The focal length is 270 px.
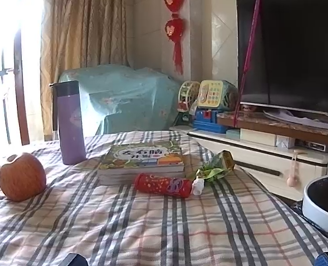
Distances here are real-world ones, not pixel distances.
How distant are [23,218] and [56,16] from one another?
8.012ft

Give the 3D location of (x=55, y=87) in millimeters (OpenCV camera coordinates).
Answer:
(-253, -111, 598)

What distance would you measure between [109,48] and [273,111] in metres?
1.870

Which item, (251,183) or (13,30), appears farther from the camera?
(13,30)

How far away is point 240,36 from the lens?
159.3 centimetres

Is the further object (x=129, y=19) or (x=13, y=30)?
(x=129, y=19)

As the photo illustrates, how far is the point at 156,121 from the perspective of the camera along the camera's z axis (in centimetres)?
198.1

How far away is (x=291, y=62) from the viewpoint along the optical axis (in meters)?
1.386

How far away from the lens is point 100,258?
263mm

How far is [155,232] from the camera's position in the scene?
307 millimetres

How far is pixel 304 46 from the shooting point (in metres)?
1.301

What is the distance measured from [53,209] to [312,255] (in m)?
0.366

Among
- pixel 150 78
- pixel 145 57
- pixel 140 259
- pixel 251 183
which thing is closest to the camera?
pixel 140 259

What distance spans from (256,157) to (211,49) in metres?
1.063

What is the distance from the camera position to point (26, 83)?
239.1 cm

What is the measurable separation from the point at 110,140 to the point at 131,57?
7.629 ft

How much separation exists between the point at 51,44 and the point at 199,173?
2.374 meters

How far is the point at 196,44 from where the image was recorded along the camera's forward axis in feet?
6.951

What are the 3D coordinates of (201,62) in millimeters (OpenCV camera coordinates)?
(295, -584, 2176)

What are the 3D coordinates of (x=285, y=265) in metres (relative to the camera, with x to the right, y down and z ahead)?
(0.119, 0.130, 0.228)

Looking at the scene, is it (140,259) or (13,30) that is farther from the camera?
(13,30)

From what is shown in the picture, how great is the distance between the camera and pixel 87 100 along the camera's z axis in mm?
2014

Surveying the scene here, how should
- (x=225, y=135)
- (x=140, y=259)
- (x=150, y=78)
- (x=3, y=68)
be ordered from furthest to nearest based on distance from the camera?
1. (x=3, y=68)
2. (x=150, y=78)
3. (x=225, y=135)
4. (x=140, y=259)
